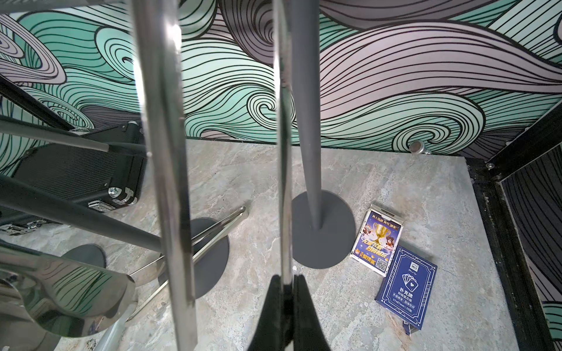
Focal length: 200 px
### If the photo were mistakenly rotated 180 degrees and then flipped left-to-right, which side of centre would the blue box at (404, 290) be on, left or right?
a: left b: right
b

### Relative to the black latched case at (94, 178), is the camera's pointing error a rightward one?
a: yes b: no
a

